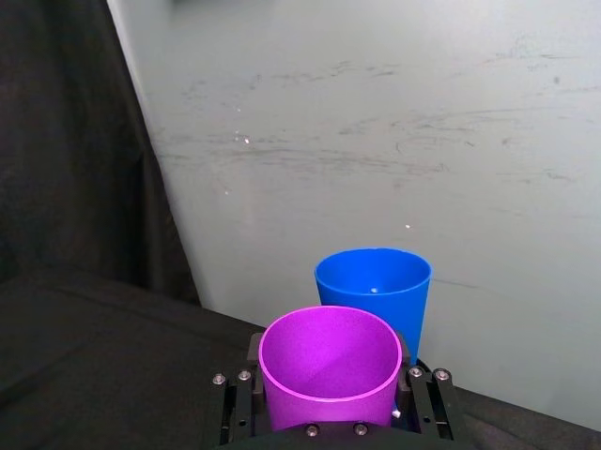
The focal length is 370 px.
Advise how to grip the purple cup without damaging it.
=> Hold it gently around its sides so the wall isn't squeezed out of shape.
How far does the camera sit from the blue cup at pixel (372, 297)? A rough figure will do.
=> 0.19 m
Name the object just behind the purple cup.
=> The blue cup
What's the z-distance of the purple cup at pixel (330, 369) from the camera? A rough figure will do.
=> 0.16 m
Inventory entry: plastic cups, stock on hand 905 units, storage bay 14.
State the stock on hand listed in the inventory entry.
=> 905 units
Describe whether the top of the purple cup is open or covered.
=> The top of the purple cup is open.
